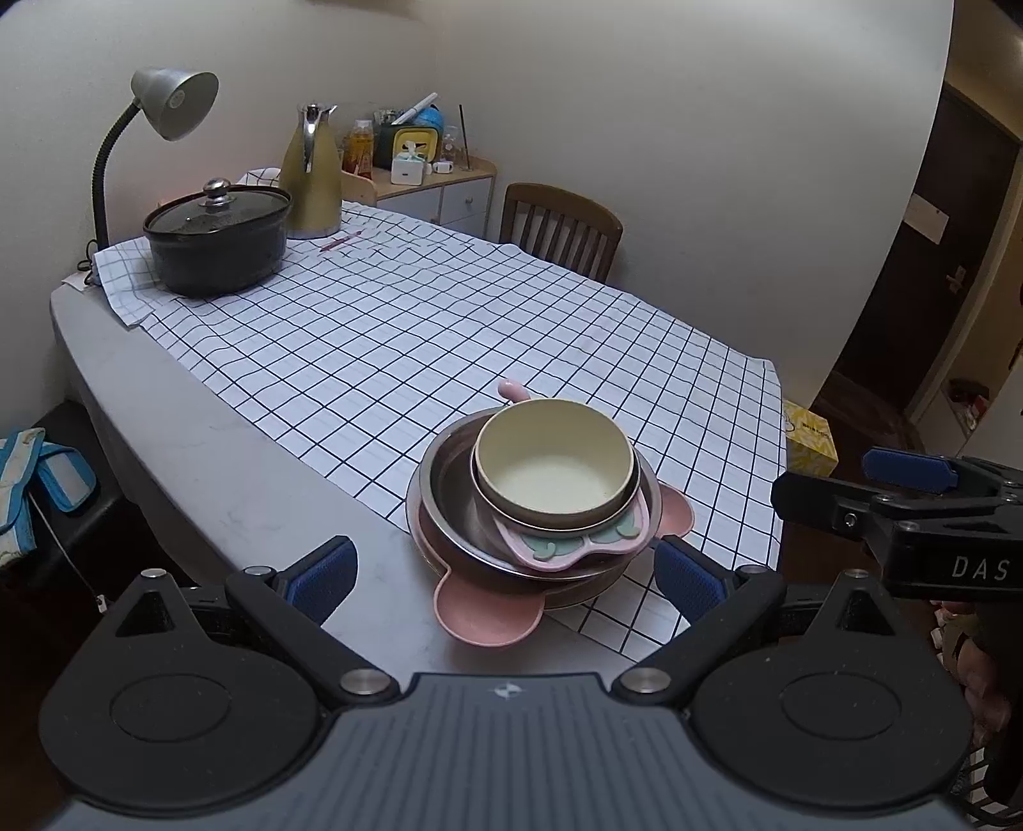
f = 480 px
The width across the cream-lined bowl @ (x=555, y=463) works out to 11 centimeters.
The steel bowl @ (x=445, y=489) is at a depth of 34 centimeters.
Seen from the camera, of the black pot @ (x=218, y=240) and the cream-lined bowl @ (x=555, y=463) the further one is the black pot.
